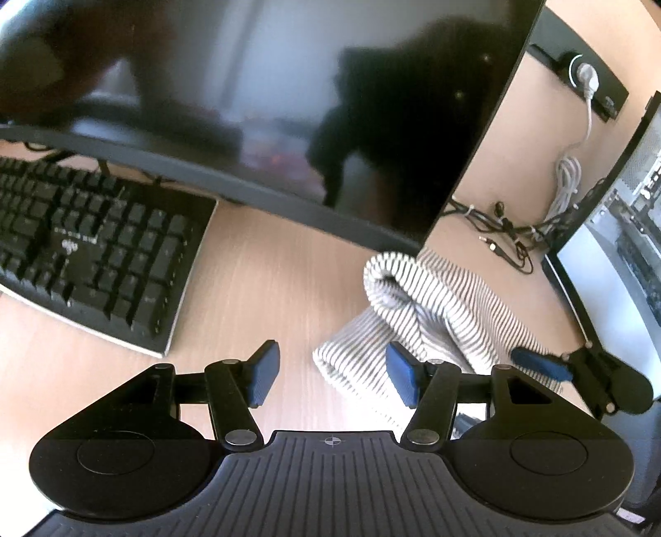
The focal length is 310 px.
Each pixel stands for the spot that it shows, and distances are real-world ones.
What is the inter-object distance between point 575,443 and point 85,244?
292 millimetres

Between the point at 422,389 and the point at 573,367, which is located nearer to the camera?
the point at 422,389

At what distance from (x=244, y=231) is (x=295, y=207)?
109mm

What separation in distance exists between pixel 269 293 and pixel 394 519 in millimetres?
219

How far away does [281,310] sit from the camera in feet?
0.796

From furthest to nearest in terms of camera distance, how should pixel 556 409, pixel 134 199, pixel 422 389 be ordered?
pixel 134 199 → pixel 422 389 → pixel 556 409

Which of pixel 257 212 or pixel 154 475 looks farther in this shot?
pixel 257 212

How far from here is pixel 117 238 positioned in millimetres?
198

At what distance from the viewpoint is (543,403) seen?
70 mm

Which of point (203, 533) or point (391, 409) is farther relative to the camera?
point (391, 409)

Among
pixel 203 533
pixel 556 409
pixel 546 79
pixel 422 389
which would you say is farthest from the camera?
pixel 546 79

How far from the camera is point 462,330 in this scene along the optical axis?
20.0 cm

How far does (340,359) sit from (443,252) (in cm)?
22.9

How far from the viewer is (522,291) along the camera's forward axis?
0.391 m

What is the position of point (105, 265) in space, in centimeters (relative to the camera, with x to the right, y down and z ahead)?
(-16.9, -1.1, 18.7)

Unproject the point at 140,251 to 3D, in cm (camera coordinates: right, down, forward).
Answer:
(-14.3, -2.1, 20.1)

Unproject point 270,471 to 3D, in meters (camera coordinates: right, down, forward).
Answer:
(-0.012, 0.037, 0.052)

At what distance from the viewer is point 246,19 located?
4.70 inches

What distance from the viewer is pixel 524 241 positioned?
0.478 meters

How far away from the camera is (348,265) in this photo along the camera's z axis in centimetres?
30.1

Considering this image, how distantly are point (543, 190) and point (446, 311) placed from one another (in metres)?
0.427

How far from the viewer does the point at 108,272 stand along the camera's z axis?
0.612 feet

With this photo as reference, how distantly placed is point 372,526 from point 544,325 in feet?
1.425
